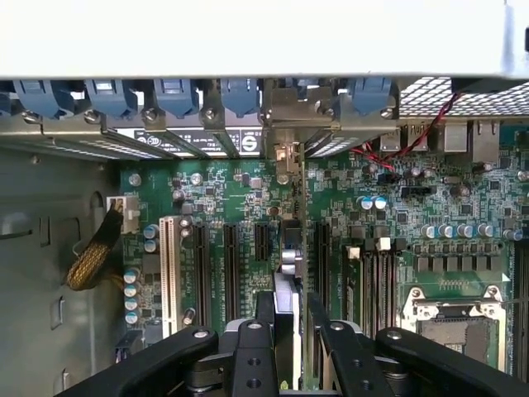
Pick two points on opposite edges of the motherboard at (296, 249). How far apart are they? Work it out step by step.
Actual size ≈ 27.7 cm
Endpoints: (123, 249), (519, 249)
Apparent size = 519 − 123 = 396 px
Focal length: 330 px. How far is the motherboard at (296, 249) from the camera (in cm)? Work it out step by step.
Depth = focal length × actual size ÷ apparent size = 330 × 27.7 ÷ 396 = 23.1 cm
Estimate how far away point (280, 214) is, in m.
0.22
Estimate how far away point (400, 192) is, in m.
0.23
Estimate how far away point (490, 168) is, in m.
0.22
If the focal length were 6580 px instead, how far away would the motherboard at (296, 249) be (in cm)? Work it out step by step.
Depth = focal length × actual size ÷ apparent size = 6580 × 27.7 ÷ 396 = 460.3 cm
